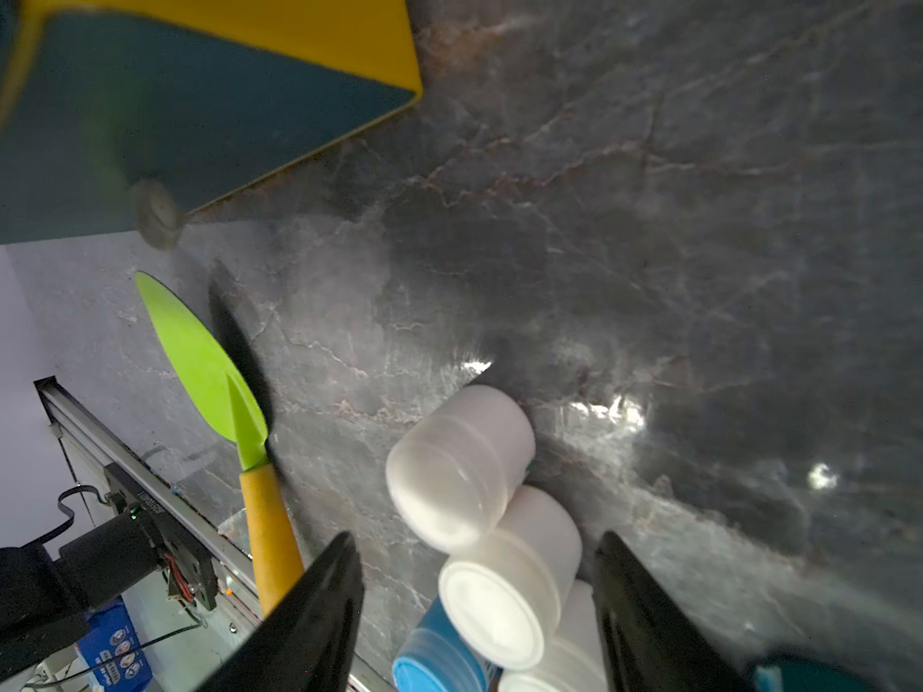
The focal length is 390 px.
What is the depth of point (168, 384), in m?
0.271
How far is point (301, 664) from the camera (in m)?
0.069
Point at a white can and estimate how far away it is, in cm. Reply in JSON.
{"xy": [571, 666], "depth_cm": 10.6}
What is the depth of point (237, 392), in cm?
20.9
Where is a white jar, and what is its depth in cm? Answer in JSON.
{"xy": [506, 582], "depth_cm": 9.9}
